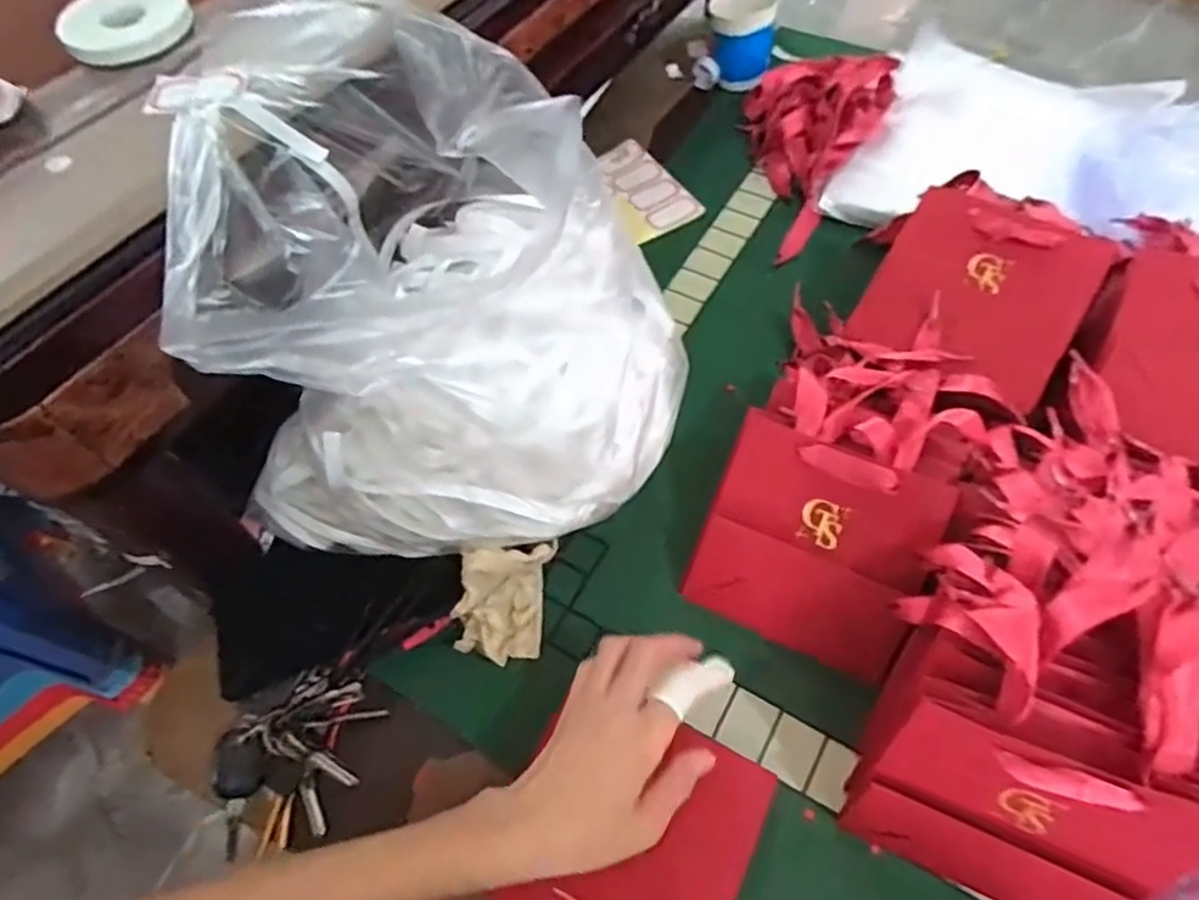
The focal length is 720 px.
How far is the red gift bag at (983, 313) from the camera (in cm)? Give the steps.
Edge pixels: (886, 251), (1075, 335)
Real span ≈ 15.5 cm
Apparent span = √((1075 − 886)² + (335 − 251)²) = 207 px
Distance from the camera = focal length × real span / apparent span = 720 × 15.5 / 207 = 53.9 cm
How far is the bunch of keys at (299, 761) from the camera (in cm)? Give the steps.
Edge pixels: (319, 669), (319, 840)
Real span ≈ 11.1 cm
Apparent span = 840 − 669 = 171 px
Distance from the camera = focal length × real span / apparent span = 720 × 11.1 / 171 = 46.7 cm
